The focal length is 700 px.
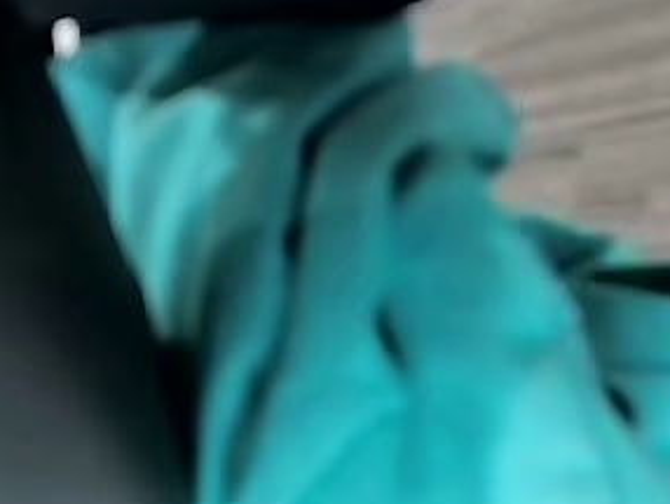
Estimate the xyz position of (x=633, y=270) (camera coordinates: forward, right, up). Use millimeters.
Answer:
(143, 54, -3)

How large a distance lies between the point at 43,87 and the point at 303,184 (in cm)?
3.9

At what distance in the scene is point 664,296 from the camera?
14.2 cm

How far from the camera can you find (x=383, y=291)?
95 millimetres

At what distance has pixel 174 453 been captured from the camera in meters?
0.092

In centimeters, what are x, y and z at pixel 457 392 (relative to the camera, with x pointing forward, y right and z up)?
(9.5, 1.5, -1.8)

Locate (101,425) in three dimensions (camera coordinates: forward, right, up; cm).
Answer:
(8.0, -2.7, -2.0)

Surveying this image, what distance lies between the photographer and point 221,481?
0.302 feet

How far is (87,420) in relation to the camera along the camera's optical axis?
0.079 meters

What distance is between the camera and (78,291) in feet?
0.239

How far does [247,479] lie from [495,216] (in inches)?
1.85

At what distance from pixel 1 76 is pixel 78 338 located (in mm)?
29

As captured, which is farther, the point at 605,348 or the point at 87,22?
the point at 605,348

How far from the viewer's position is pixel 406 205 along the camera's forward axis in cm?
9.7

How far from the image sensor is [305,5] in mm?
98

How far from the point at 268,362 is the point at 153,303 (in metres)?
0.020

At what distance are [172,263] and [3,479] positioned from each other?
0.116 ft

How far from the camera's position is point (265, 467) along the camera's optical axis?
0.090 metres

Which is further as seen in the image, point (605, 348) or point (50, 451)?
point (605, 348)

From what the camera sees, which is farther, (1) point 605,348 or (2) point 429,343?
(1) point 605,348
